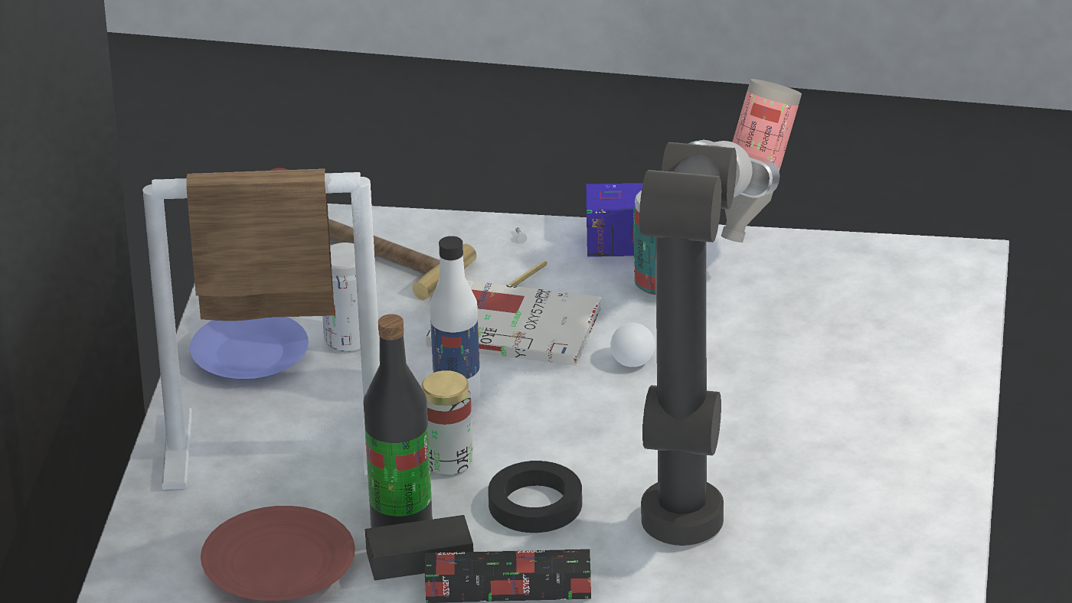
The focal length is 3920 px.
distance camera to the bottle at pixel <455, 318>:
4.92 meters
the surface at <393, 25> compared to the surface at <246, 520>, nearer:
The surface at <246, 520>
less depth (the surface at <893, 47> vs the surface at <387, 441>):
The surface at <387, 441>
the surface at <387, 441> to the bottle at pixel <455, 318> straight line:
0.29 meters
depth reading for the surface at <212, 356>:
5.09 meters
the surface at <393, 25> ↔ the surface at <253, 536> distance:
2.89 meters
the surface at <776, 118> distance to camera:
5.08 meters
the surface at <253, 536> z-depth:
4.78 meters
